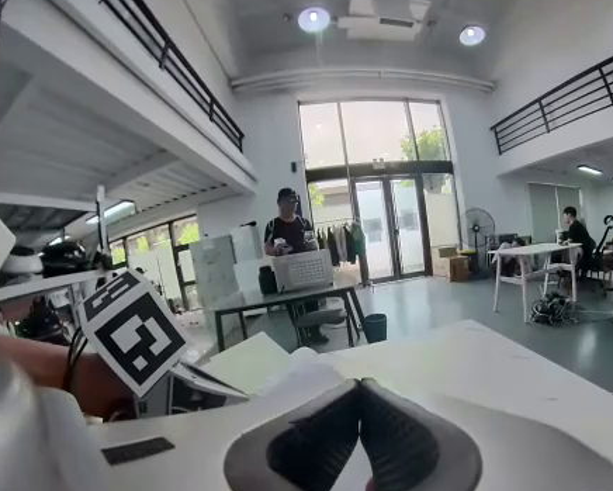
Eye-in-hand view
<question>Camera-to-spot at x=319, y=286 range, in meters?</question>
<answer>1.70</answer>
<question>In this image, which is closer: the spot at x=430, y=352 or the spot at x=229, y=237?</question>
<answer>spot at x=430, y=352</answer>
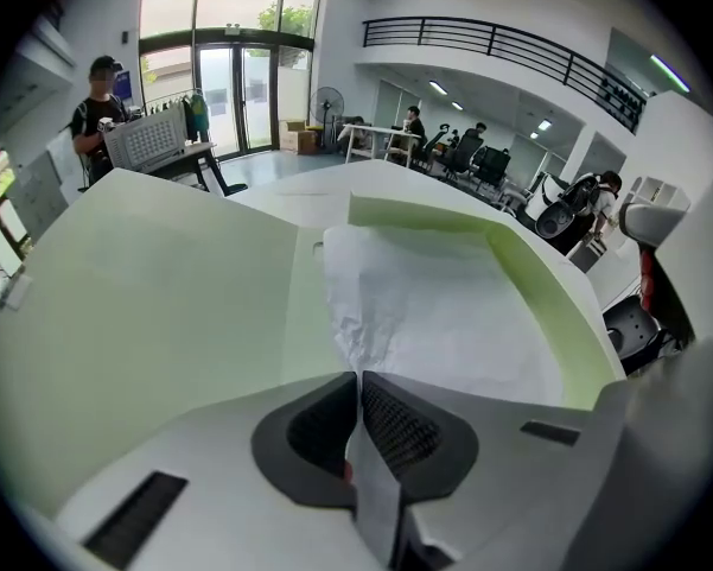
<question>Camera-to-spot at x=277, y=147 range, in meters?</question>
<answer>3.72</answer>
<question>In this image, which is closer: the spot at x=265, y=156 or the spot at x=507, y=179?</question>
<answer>spot at x=507, y=179</answer>
